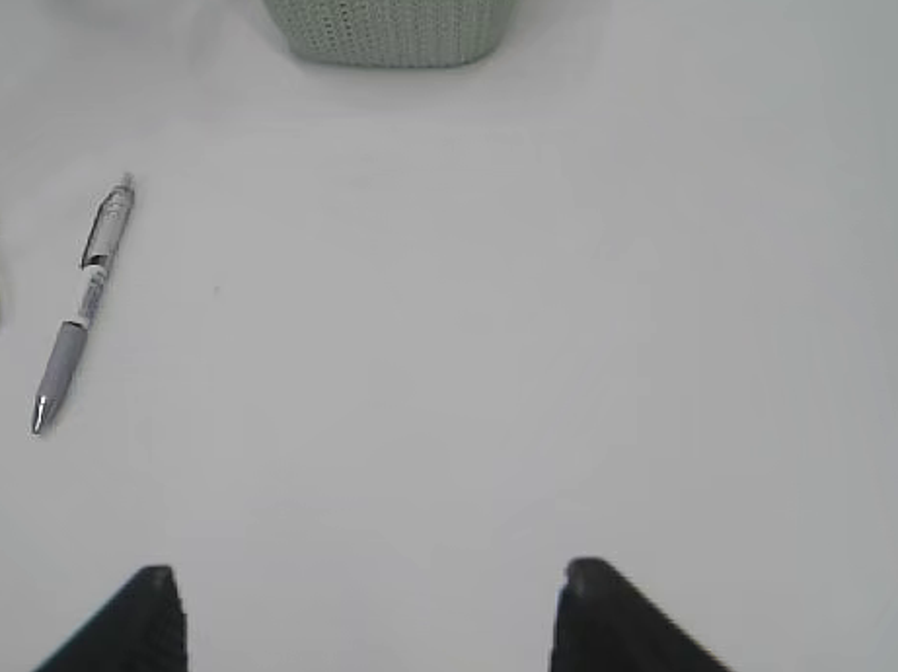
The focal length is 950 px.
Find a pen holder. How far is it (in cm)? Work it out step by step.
Pixel: (357, 12)
Endpoints: (271, 13), (509, 13)
Size in the image = 509 - 271 = 238 px
True size: about 12.3 cm
Depth = focal length * true size / size in the image = 950 * 12.3 / 238 = 49.1 cm
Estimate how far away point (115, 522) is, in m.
0.411
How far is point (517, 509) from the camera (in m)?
0.394
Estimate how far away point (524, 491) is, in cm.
39.7
